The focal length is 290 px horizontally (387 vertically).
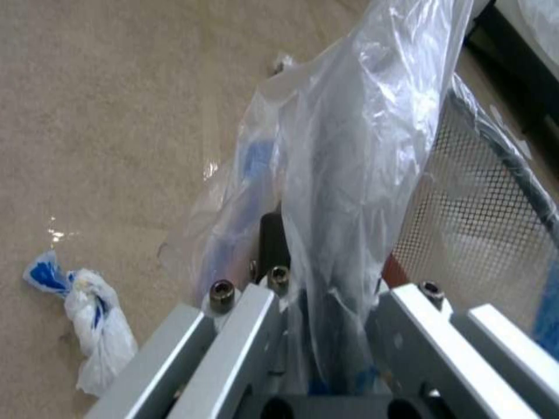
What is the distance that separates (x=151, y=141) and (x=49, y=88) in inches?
7.82

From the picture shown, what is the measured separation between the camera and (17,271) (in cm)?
40.5

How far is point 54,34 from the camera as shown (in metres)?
0.61

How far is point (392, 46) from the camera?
0.10m

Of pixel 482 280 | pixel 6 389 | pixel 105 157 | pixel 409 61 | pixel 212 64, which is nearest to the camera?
pixel 409 61

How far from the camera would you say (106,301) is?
1.346 ft

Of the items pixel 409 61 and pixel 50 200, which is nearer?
pixel 409 61

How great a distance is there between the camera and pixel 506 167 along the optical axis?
0.17 m

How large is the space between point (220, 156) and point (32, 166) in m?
0.35

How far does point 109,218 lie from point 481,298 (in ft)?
1.76

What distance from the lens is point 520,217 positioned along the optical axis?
0.18 metres

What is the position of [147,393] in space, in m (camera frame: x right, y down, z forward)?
(-0.029, 0.030, 0.062)

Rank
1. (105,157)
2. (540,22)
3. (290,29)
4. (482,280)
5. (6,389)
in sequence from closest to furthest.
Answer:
1. (482,280)
2. (6,389)
3. (105,157)
4. (290,29)
5. (540,22)

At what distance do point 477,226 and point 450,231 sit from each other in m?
0.02

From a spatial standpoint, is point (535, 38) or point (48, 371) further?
point (535, 38)

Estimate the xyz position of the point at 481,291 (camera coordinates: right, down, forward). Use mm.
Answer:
(138, 43, 193)

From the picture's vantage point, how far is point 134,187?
21.45 inches

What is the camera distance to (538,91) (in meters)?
2.28

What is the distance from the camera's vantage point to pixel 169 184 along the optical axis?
1.920 ft

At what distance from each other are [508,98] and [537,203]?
3082 millimetres

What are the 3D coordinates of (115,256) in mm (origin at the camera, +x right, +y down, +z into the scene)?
(-278, 60, 475)

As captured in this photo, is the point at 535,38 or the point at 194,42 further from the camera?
the point at 535,38

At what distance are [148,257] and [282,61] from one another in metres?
0.65
